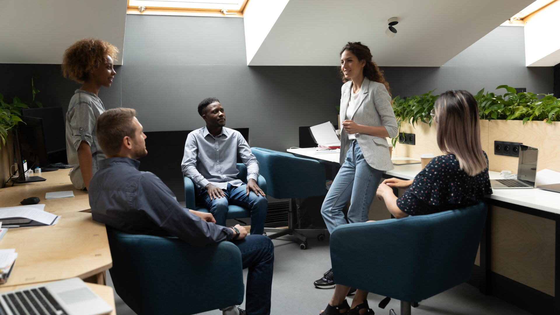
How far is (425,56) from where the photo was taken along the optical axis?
4500 mm

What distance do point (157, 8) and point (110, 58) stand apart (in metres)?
2.07

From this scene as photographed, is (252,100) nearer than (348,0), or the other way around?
(348,0)

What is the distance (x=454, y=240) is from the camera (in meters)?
1.51

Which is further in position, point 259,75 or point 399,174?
point 259,75

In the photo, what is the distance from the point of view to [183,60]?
4.15m

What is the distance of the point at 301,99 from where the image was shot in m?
4.57

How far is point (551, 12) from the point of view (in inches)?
174

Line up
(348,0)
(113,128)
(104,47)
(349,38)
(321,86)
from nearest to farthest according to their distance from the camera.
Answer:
1. (113,128)
2. (104,47)
3. (348,0)
4. (349,38)
5. (321,86)

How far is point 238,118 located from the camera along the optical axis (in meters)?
4.38

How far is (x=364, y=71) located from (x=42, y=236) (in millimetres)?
1903

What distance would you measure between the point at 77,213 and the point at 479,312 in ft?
7.07

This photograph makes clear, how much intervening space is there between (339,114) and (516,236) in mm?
2831

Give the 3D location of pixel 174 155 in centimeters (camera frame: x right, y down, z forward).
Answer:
(-119, -2, 438)

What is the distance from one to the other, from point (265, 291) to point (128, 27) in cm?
328

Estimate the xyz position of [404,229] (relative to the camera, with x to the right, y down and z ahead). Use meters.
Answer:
(0.47, 0.27, 1.46)

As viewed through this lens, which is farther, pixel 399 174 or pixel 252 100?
pixel 252 100

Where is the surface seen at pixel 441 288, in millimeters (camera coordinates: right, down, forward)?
(642, 521, 1547)

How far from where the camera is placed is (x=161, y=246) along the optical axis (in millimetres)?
1360

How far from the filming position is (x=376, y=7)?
3.34 metres

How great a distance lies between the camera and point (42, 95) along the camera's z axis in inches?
148

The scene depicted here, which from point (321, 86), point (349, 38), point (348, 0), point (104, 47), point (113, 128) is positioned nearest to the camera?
point (113, 128)

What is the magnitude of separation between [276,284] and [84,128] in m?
1.54
